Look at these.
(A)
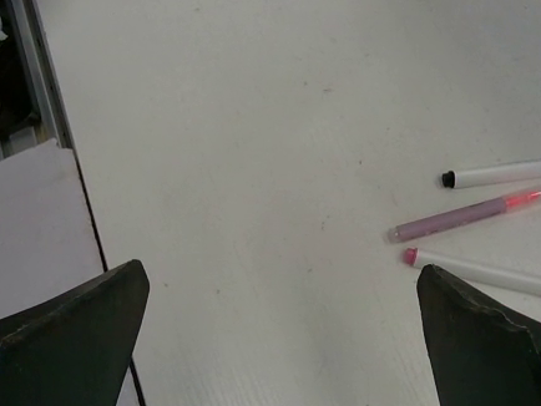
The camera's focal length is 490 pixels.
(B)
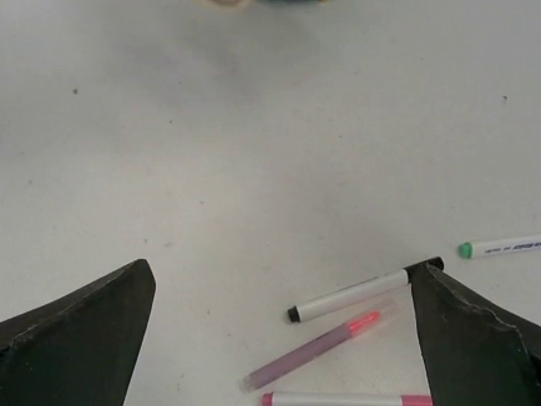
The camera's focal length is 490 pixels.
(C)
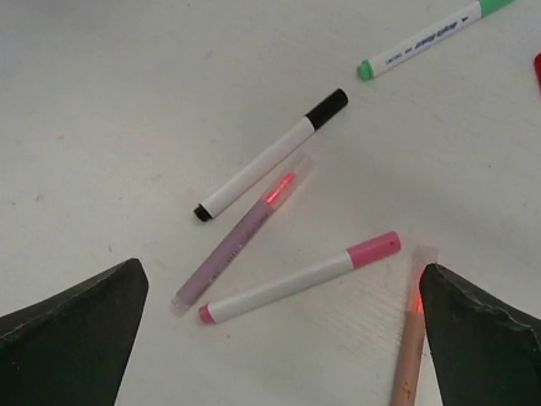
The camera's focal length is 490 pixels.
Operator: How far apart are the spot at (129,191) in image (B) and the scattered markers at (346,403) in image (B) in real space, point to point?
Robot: 25 cm.
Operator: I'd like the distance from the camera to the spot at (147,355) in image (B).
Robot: 35 cm.
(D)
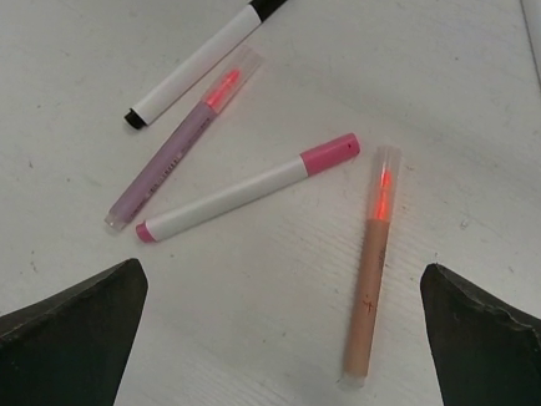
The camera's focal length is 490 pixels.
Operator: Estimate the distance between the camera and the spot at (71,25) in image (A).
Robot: 45 cm.
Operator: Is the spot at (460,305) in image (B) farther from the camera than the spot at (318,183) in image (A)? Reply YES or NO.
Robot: NO.
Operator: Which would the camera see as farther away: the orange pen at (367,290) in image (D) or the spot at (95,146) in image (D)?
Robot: The spot at (95,146) in image (D).
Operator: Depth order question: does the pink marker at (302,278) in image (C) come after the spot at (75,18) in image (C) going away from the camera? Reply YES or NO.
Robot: NO.
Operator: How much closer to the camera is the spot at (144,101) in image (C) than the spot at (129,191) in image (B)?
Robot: 7 cm.
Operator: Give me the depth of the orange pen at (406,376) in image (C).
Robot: 25 cm.
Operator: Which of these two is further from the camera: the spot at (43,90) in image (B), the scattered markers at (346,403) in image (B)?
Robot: The spot at (43,90) in image (B).
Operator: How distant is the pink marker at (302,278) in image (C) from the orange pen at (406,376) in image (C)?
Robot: 8 cm.
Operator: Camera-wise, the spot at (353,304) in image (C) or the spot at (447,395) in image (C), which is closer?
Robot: The spot at (447,395) in image (C).
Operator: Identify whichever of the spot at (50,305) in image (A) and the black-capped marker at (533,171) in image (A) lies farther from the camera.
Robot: The black-capped marker at (533,171) in image (A).
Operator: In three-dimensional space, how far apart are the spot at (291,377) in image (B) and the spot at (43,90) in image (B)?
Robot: 37 cm.
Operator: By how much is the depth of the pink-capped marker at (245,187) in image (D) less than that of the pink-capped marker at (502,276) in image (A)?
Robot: 6 cm.
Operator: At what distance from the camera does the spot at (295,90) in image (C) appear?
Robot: 33 cm.
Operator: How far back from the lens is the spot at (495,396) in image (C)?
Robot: 9 cm.
